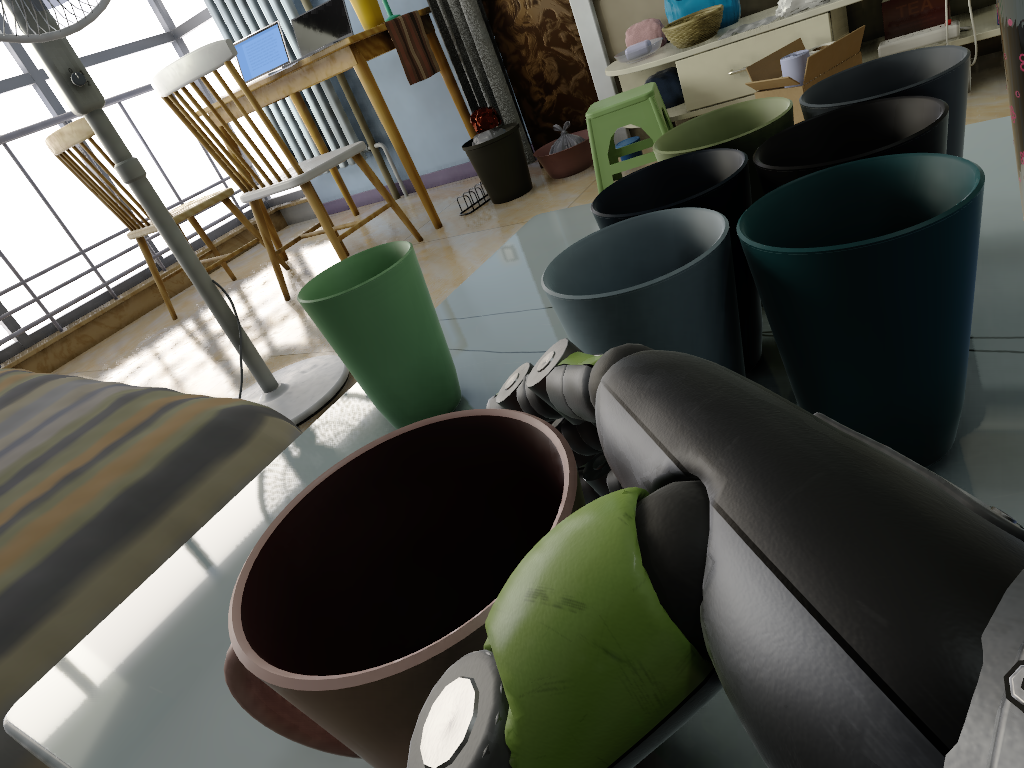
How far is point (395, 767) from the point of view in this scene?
0.468ft

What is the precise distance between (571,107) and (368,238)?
1.07 m

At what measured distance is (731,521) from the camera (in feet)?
0.26

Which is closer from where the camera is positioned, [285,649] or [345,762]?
[285,649]

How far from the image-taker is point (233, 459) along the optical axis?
0.84 m

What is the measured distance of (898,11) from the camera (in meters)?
1.93

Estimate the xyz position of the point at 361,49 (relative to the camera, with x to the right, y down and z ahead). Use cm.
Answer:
(-55.3, -123.0, 247.7)

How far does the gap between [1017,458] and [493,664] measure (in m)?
0.22

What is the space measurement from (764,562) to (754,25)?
2.31m

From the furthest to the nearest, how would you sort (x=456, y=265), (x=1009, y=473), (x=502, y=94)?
(x=502, y=94)
(x=456, y=265)
(x=1009, y=473)

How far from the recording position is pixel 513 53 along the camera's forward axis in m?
2.72

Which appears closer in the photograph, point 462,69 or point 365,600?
point 365,600

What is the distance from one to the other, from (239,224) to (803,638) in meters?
4.52

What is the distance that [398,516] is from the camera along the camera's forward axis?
198 millimetres

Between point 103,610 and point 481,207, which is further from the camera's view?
point 481,207

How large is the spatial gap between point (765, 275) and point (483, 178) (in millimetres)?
2569

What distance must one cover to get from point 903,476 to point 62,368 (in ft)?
12.42

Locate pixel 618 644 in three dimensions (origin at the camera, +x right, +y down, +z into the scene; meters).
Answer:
(0.013, 0.032, 0.084)

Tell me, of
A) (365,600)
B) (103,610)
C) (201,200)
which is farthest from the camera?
(201,200)

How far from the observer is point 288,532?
0.18 meters

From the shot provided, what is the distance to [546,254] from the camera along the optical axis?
0.59 m

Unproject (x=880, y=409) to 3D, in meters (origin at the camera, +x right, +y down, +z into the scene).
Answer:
(0.124, 0.009, 0.226)

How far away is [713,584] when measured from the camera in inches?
3.07
